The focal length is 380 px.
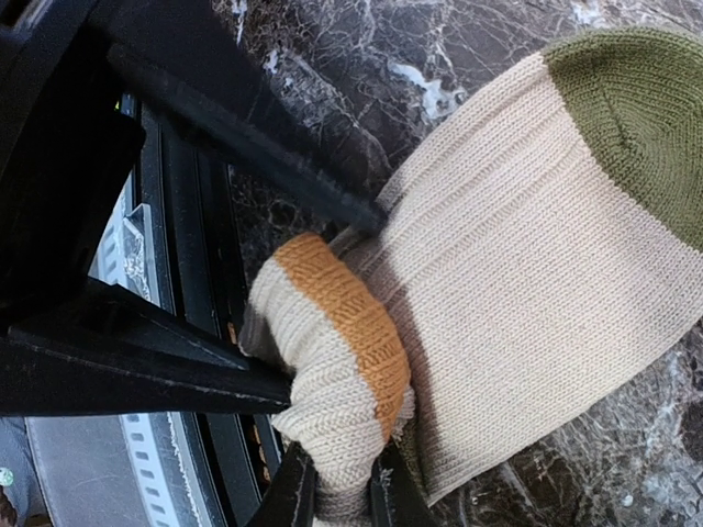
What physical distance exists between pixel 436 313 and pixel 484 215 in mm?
26

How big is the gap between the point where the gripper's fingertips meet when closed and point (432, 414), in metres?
0.027

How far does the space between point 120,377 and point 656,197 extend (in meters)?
0.118

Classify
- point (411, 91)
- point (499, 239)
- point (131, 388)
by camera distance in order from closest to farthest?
point (131, 388)
point (499, 239)
point (411, 91)

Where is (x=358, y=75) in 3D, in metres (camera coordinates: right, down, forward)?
(0.006, -0.062, 0.114)

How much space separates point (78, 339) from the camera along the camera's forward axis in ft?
0.189

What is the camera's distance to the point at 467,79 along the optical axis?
94mm

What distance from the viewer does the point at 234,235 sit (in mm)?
140

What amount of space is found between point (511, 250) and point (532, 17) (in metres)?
0.070

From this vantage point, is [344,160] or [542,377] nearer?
[542,377]

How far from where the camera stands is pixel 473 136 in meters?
0.086

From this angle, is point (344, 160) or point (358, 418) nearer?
point (358, 418)

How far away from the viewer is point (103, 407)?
0.197ft

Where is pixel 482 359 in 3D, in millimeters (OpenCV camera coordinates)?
(34, 23, 83)

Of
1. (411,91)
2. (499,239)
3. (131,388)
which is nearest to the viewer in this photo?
(131,388)

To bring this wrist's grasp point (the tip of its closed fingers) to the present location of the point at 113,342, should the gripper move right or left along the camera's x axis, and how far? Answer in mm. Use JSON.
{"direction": "left", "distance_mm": 45}

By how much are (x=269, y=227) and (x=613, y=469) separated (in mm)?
128

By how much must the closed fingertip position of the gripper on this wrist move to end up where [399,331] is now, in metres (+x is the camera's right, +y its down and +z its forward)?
(0.014, -0.035, 0.000)

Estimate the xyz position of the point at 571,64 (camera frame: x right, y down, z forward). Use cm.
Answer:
(5.5, -4.7, 6.9)

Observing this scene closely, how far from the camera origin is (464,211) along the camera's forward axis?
8.7cm

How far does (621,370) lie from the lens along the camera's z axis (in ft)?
0.221

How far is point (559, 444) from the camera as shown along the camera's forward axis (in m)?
0.075

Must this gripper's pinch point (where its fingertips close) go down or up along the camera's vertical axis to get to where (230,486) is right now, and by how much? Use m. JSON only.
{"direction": "down", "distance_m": 0.042}

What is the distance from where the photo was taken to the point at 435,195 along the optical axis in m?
0.091

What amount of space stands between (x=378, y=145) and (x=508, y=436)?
0.088 m

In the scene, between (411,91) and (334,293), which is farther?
(411,91)

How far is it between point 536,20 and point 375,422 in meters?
0.114
